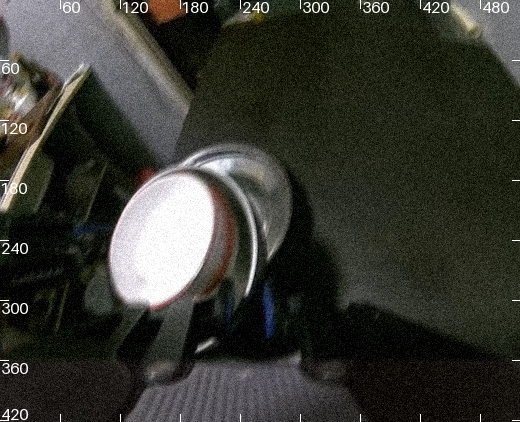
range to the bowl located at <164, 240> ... 155 millimeters
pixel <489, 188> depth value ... 212 millimeters
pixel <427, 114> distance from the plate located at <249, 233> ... 257 millimeters
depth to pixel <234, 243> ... 152 millimeters
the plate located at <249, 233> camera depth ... 154 millimeters
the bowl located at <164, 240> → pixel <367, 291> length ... 160 millimeters
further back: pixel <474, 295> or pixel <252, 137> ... pixel <252, 137>
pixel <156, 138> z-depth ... 1192 millimeters
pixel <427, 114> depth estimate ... 274 millimeters
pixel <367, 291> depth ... 218 millimeters
